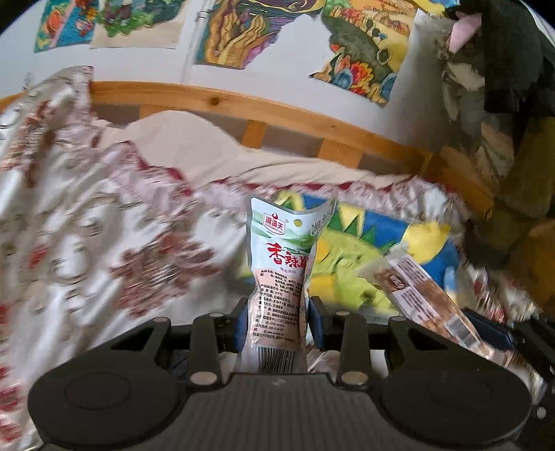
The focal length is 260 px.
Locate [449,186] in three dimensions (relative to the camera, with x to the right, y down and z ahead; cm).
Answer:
(46.7, -15.1, 58.6)

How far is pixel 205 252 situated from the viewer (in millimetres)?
348

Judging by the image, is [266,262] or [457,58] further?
[457,58]

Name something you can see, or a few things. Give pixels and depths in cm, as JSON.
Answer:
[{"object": "curved pine slatted headboard", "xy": [242, 107], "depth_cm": 52.1}]

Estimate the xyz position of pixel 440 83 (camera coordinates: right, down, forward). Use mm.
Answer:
(492, -484, 567)

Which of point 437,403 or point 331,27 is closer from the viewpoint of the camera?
point 437,403

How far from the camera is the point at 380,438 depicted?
0.126ft

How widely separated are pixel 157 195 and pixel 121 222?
81 mm

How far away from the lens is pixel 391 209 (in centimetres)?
54.5

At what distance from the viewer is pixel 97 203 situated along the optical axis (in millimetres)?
297

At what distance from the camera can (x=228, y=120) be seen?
0.53 metres

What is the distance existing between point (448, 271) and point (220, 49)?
2.227 ft

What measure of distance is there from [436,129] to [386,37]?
33.3cm

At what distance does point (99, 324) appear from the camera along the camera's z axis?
0.628 ft

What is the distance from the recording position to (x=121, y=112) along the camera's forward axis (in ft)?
1.52

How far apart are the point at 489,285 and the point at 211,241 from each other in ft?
1.64

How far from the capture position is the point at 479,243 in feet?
1.17

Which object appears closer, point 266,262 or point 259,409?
point 259,409
